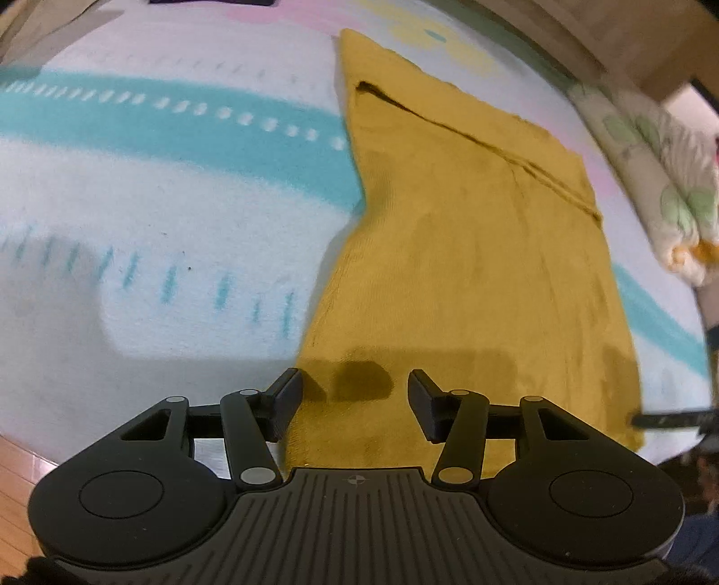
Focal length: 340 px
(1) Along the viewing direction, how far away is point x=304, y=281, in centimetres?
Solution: Maybe 17.6cm.
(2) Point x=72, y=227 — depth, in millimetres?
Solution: I'd say 131mm.
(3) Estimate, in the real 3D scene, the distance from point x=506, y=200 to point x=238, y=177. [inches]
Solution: It's about 9.4in.
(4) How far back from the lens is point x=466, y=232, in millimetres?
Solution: The depth is 243mm.
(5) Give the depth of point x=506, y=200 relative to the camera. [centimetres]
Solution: About 28.9cm from the camera.
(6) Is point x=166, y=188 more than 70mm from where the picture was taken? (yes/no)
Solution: Yes.
